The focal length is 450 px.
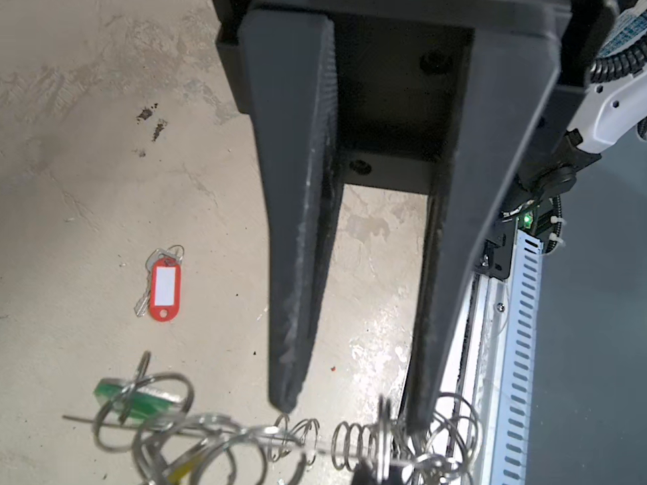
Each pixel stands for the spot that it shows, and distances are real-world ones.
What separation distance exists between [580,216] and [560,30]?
0.543 metres

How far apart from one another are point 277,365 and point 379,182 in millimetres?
78

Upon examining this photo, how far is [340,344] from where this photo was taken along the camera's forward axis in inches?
16.41

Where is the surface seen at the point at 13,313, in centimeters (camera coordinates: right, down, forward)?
(-22.0, 4.7, 35.4)

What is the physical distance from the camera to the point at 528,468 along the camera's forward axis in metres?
0.427

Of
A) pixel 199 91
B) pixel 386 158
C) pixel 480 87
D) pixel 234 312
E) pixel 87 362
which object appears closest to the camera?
pixel 480 87

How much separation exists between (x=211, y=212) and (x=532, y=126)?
0.361 metres

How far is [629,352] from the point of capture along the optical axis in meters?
0.512

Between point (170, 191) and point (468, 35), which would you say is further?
point (170, 191)

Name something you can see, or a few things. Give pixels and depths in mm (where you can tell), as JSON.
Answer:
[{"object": "yellow-tagged key", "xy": [168, 477]}, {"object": "red-tagged key", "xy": [164, 286], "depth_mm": 390}, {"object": "green-tagged key", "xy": [110, 388]}]

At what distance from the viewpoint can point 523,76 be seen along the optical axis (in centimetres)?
9.3

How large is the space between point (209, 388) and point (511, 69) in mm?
340

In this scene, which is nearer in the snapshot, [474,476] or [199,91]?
[474,476]

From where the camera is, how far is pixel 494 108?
0.303 ft

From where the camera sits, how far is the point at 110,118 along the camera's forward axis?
42.5 centimetres

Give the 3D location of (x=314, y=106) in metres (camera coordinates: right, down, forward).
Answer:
(-0.001, -0.028, 0.097)

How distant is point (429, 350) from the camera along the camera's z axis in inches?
3.46

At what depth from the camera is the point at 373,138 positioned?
14.2 centimetres
